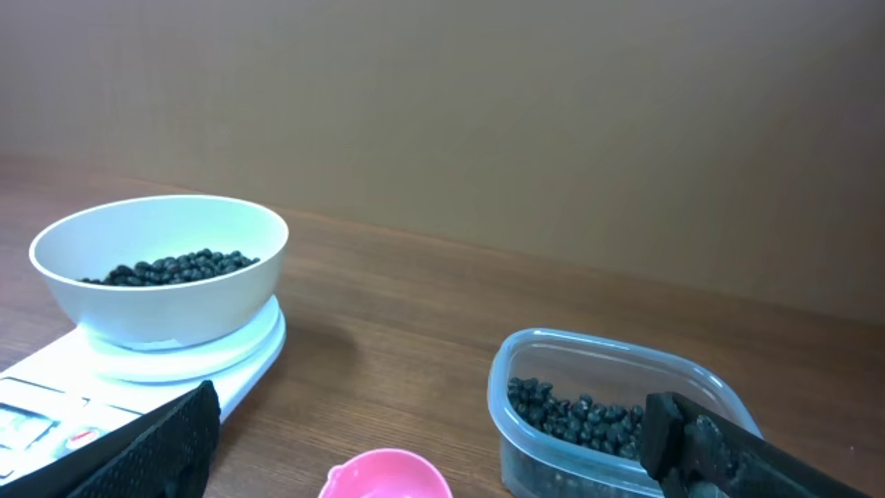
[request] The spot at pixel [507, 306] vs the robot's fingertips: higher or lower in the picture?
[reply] higher
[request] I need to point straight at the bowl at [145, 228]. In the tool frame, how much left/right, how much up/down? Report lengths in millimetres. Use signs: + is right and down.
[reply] (-258, 76)
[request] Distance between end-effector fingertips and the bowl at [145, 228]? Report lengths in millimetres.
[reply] 394
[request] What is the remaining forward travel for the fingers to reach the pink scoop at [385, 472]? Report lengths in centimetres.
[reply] 10.5
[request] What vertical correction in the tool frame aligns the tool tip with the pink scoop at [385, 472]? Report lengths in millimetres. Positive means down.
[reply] 149
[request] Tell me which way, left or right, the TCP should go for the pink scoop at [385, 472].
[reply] left
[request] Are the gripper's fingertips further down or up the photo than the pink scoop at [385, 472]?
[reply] up
